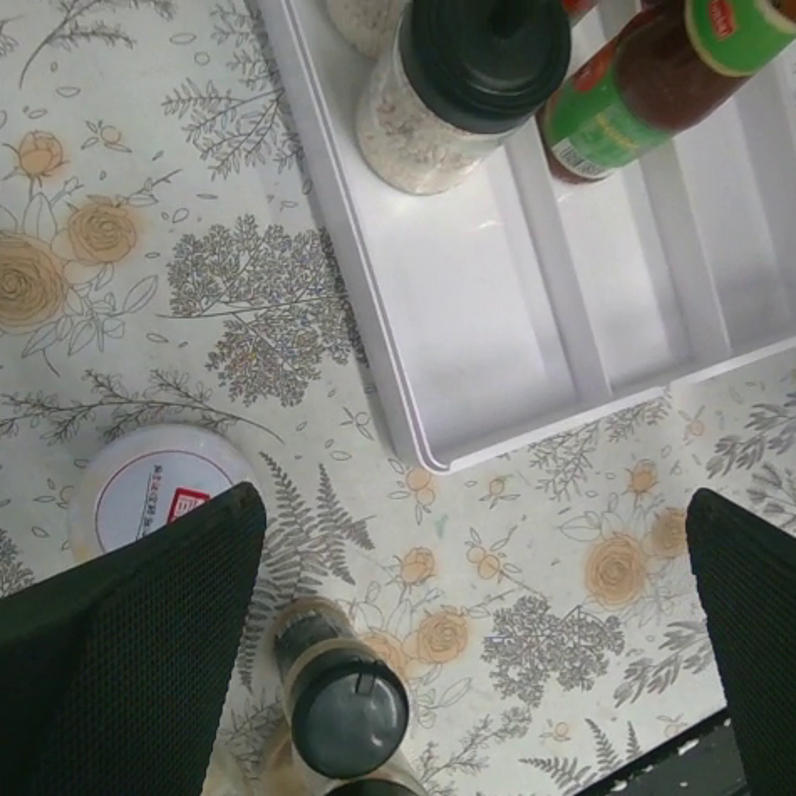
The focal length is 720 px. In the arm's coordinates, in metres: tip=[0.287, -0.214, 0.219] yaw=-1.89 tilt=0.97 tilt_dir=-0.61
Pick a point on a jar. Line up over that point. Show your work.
Jar: pixel (471, 67)
Spot straight below the gripper: (312, 459)
Error right in the image ≈ 0.037 m
Error up in the image ≈ 0.144 m
Image right, in the arm's axes = (cos(yaw), sin(yaw)) = (cos(-1.89), sin(-1.89)) = (-0.314, -0.949)
Image up, in the arm's axes = (-sin(yaw), cos(yaw)) = (0.949, -0.314)
Move = error right * image right + error up * image up = 0.037 * (-0.314, -0.949) + 0.144 * (0.949, -0.314) = (0.125, -0.080) m
Target = tip + move = (0.287, -0.214) + (0.125, -0.080) = (0.412, -0.294) m
Length of the move = sqrt(0.125^2 + (-0.080)^2) = 0.148 m
Lined up before the move (within 0.02 m)? 0.148 >= 0.02, so no
